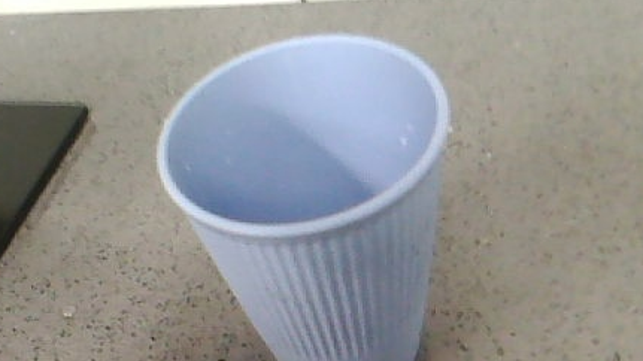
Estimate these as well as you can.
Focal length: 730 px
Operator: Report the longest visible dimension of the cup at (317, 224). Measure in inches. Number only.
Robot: 4.3
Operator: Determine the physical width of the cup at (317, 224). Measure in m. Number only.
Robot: 0.077
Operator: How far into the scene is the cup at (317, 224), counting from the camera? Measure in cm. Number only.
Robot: 17.9
